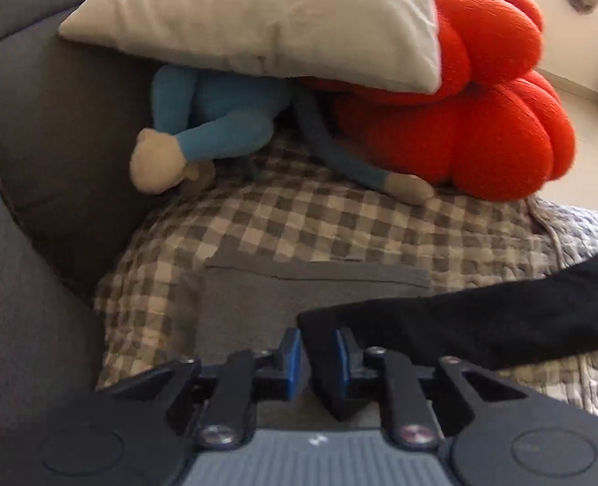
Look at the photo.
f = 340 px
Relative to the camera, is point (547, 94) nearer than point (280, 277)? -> No
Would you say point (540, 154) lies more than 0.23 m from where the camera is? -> Yes
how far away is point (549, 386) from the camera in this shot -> 0.231 m
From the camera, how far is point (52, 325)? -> 0.223 m
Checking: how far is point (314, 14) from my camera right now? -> 0.238 m
